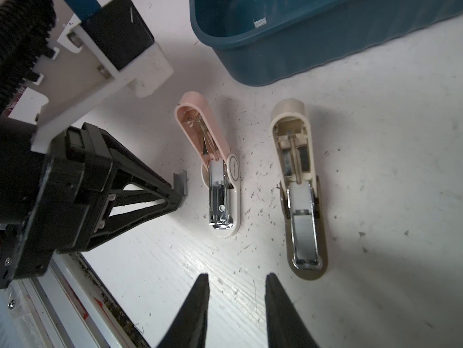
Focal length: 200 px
[request] With 12 o'clock as straight ahead, which is closer to the direction of the blue tray located at 305,51 for a viewer in front of the camera looking back at it: 9 o'clock or 3 o'clock?
[reply] 9 o'clock.
[request] Sweeping the gripper from the image's right edge toward its left edge, which object does it meet first, the beige stapler located at 299,193 or the pink stapler located at 220,180?
[reply] The beige stapler.
[request] In a horizontally flipped copy of this photo, which side would the beige stapler located at 299,193 be on compared with the pink stapler located at 220,180, left or right?
[reply] Left.
